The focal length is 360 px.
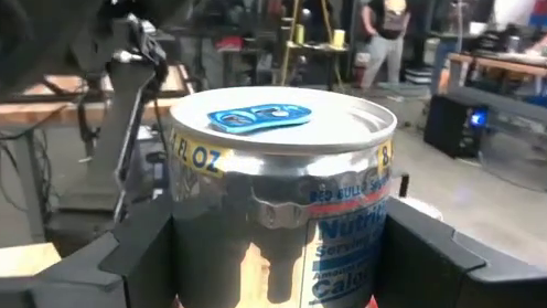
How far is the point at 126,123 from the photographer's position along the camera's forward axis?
46.2 cm

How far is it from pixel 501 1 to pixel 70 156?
423.5 cm

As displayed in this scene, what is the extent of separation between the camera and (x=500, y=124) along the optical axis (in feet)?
10.516

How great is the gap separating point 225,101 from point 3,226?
7.766ft

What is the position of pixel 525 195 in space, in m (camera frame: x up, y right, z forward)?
(-0.290, 1.752, 2.658)

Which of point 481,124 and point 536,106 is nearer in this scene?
point 536,106

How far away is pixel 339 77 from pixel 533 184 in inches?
89.77

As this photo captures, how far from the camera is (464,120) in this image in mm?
3102

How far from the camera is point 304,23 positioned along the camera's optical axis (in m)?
4.046

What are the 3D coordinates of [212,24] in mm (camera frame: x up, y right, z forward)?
(1401, -670, 3802)

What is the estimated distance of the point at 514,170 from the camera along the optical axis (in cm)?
298.5

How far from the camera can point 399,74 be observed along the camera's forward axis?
455.6cm

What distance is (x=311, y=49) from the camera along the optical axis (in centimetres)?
386.6

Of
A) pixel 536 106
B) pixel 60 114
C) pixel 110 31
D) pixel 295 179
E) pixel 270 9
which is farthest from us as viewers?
pixel 270 9

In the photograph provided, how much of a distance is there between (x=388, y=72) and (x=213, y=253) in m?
4.703

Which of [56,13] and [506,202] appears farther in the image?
[506,202]

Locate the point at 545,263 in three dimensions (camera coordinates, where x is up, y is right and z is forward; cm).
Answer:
(-55.6, 138.1, 196.4)

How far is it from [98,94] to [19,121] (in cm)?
28.7

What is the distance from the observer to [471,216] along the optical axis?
2.362 m

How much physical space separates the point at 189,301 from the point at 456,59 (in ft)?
12.149

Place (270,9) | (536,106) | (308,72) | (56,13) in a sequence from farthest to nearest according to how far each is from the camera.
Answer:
(308,72) > (270,9) > (536,106) > (56,13)

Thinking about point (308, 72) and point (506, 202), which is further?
point (308, 72)

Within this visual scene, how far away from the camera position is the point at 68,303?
42 millimetres
